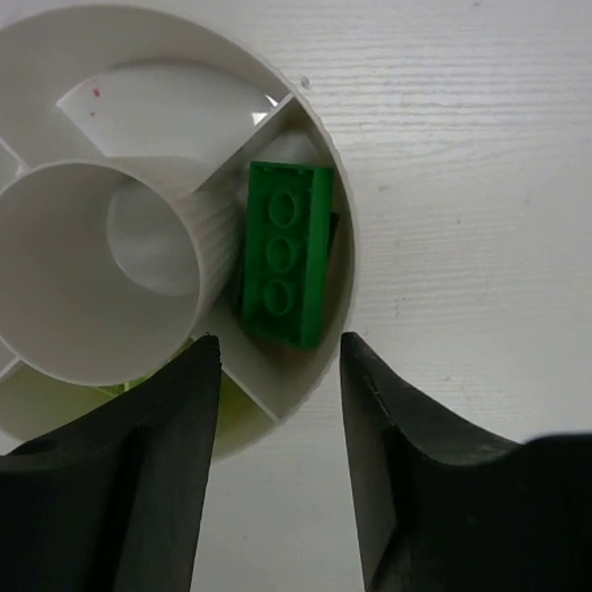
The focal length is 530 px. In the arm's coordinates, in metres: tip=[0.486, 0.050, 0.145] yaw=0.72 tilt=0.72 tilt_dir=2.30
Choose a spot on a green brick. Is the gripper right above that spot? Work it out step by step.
Green brick: pixel (288, 221)
Spot straight below the gripper: (284, 320)
Error right in the image ≈ 0.002 m
Error up in the image ≈ 0.034 m
Image right, in the arm's axes = (cos(yaw), sin(yaw)) = (cos(0.72), sin(0.72)) = (0.752, 0.659)
Image up, in the arm's axes = (-sin(yaw), cos(yaw)) = (-0.659, 0.752)
Move = error right × image right + error up × image up = 0.002 × (0.752, 0.659) + 0.034 × (-0.659, 0.752) = (-0.021, 0.027) m
Goal = tip + move = (0.486, 0.050) + (-0.021, 0.027) = (0.465, 0.077) m
Distance to move = √((-0.021)² + 0.027²) = 0.034 m
Lined up (within 0.02 m)? 0.034 ≥ 0.02, so no
